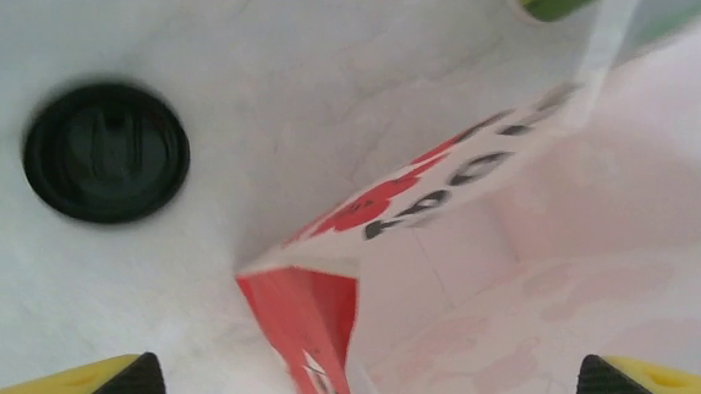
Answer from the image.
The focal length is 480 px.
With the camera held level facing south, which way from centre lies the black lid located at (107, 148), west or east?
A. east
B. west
A. east
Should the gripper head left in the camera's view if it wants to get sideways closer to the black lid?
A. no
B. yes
B. yes
